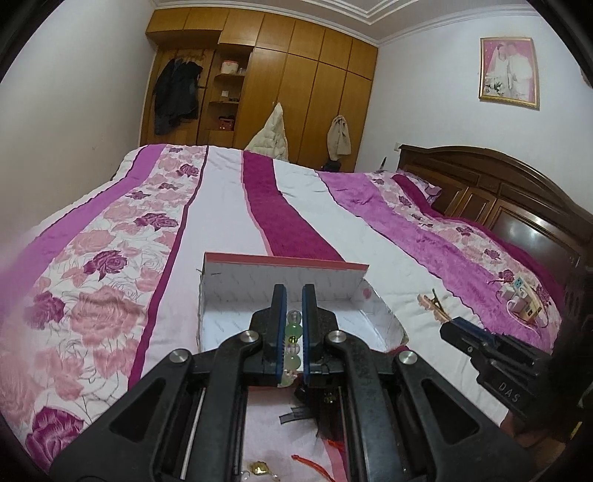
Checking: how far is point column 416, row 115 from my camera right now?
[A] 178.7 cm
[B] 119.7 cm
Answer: [A]
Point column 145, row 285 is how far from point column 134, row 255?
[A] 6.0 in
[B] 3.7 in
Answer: [B]
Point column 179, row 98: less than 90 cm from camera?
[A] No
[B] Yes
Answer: [A]
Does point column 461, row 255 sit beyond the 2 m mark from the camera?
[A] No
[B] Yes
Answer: [A]
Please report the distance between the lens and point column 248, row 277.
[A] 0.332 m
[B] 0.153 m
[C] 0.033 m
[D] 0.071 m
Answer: [A]
